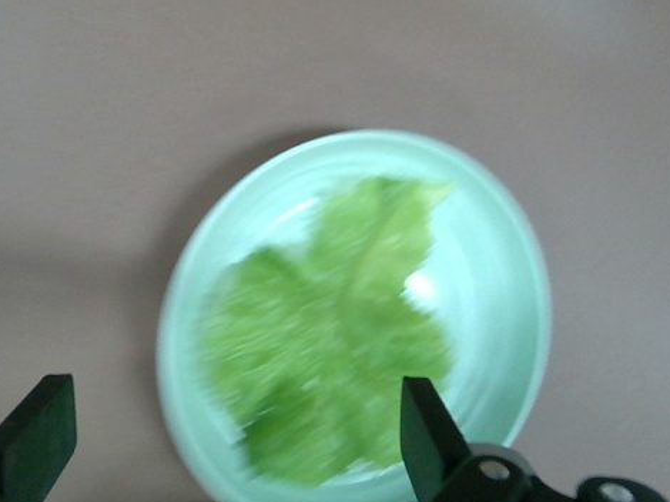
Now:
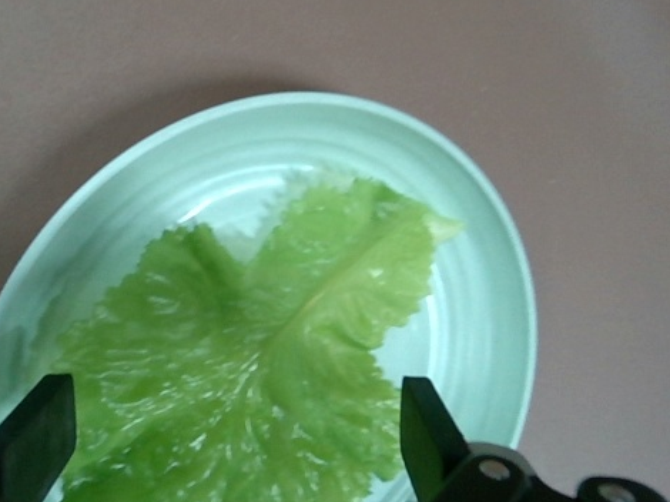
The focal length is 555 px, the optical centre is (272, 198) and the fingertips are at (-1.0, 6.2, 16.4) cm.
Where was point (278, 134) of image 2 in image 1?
[301, 170]
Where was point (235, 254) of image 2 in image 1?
[295, 257]
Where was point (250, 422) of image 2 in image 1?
[341, 361]
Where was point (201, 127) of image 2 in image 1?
[250, 185]
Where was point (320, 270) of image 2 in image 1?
[353, 250]
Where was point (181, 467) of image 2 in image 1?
[302, 401]
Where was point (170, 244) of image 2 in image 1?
[252, 263]
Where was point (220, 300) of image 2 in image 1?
[294, 289]
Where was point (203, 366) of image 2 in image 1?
[297, 333]
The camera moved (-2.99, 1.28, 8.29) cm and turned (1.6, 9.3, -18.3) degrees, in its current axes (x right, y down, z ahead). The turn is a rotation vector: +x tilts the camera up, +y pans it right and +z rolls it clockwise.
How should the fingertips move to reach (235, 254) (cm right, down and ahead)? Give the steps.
Same point in image 1: (295, 257)
Lens distortion: small
Corrected for the turn = (295, 257) rotated by (-1.6, -9.3, 18.3) degrees = (184, 263)
Disparity in x = 184 - 235 = -51 px
Pixels from centre = 184 - 272 = -88 px
Depth = (focal length * move right - pixels from centre * move ahead) / disparity = (555 * (-2.99) - (-88) * 8.29) / (-51) = (-1659.45 - (-729.52)) / (-51) = -929.93 / (-51) = 18.2 cm
Right of the camera = (x - centre x) * depth / focal length = (235 - 272) * 18.2 / 555 = -1.2 cm
Down from the camera = (y - centre y) * depth / focal length = (254 - 198) * 18.2 / 555 = 1.8 cm
Offset = (right, down, depth) - fingertips = (-1.2, 1.8, 18.2) - (-1.0, 6.2, 16.4) = (-0.2, -4.4, 1.8) cm
Between the fingers? no
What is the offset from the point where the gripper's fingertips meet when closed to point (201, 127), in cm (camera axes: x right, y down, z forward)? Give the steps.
Same point in image 1: (250, 185)
Lens distortion: small
Corrected for the turn = (250, 185) rotated by (-1.6, -9.3, 18.3) degrees = (163, 179)
Disparity in y = 179 - 127 = 52 px
Pixels from centre = 179 - 198 = -19 px
Depth = (focal length * move down - pixels from centre * move ahead) / disparity = (555 * 1.28 - (-19) * 8.29) / 52 = (710.4 - (-157.51)) / 52 = 867.91 / 52 = 16.7 cm
Right of the camera = (x - centre x) * depth / focal length = (201 - 272) * 16.7 / 555 = -2.1 cm
Down from the camera = (y - centre y) * depth / focal length = (127 - 198) * 16.7 / 555 = -2.1 cm
Offset = (right, down, depth) - fingertips = (-2.1, -2.1, 16.7) - (-1.0, 6.2, 16.4) = (-1.1, -8.3, 0.3) cm
Between the fingers? no
